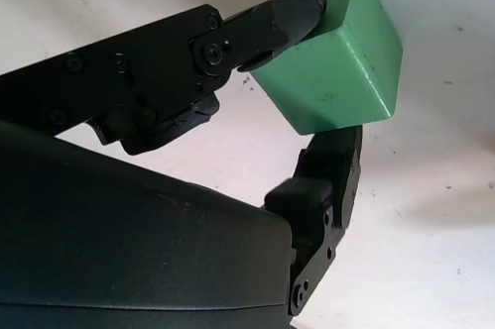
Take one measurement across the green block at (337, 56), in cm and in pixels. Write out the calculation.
Real size ~ 6.6 cm
Opposite edges: (266, 91), (393, 29)
Apparent size = sqrt((393 - 266)**2 + (91 - 29)**2) = 141 px
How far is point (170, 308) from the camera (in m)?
0.067
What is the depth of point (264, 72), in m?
0.166
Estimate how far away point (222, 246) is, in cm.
7.6
